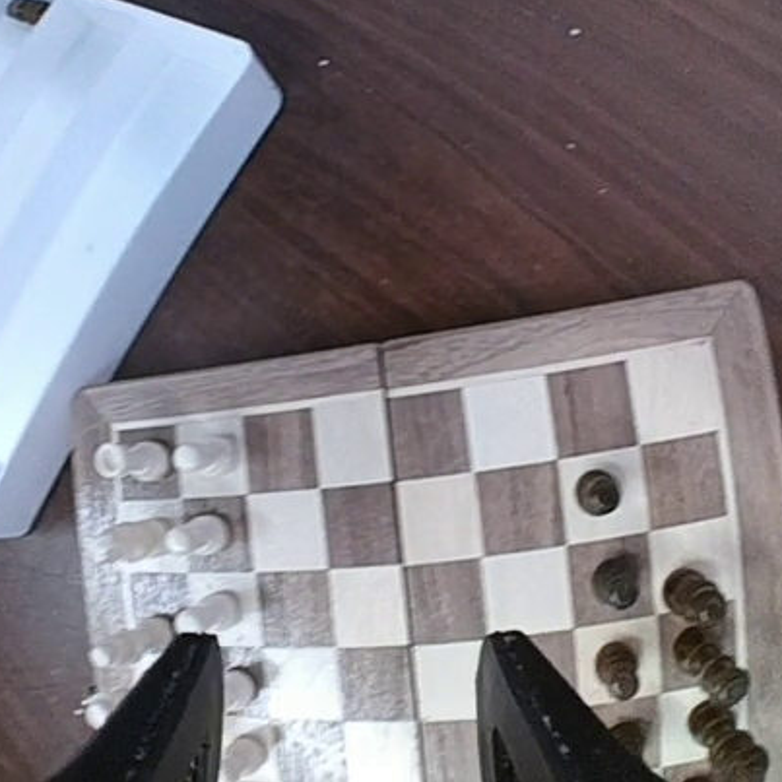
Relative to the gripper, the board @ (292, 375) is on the left.
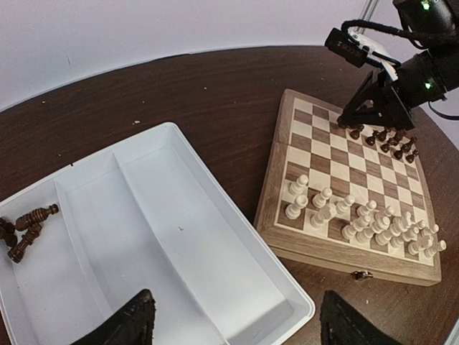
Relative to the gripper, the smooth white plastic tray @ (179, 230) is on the left.
